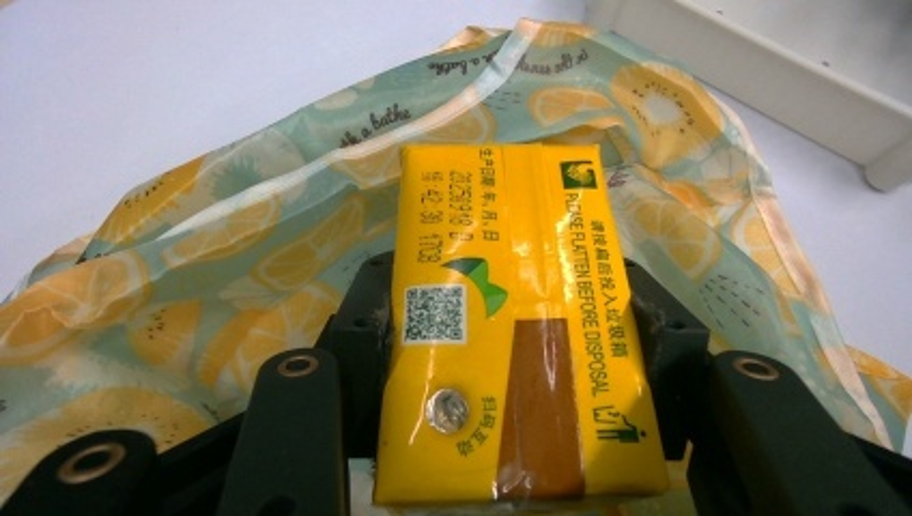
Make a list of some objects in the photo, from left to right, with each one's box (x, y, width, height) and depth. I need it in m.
1. green patterned plastic bag: [0, 22, 912, 479], 0.135 m
2. white plastic tray: [585, 0, 327, 189], 0.222 m

